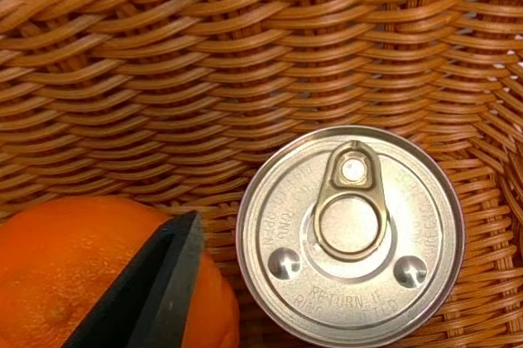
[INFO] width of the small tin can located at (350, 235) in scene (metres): 0.076
